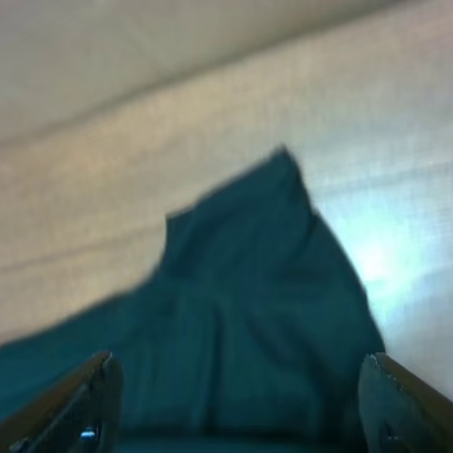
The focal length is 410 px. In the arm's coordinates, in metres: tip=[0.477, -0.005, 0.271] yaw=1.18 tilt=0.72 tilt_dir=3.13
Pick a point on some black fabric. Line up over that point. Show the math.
Black fabric: pixel (240, 337)
Going straight down, the gripper lands at: (337, 335)
Offset right in the image ≈ -0.088 m
Offset up in the image ≈ -0.004 m
Image right, in the arm's axes = (cos(yaw), sin(yaw)) = (cos(1.18), sin(1.18)) = (0.381, 0.925)
Image up, in the arm's axes = (-sin(yaw), cos(yaw)) = (-0.925, 0.381)
Move = offset right * image right + offset up * image up = -0.088 * (0.381, 0.925) + (-0.004) * (-0.925, 0.381) = (-0.030, -0.083) m
New position = tip + move = (0.477, -0.005) + (-0.030, -0.083) = (0.447, -0.088) m
Distance to move = sqrt((-0.030)^2 + (-0.083)^2) = 0.088 m
Lined up before the move (within 0.02 m)? 0.088 >= 0.02, so no
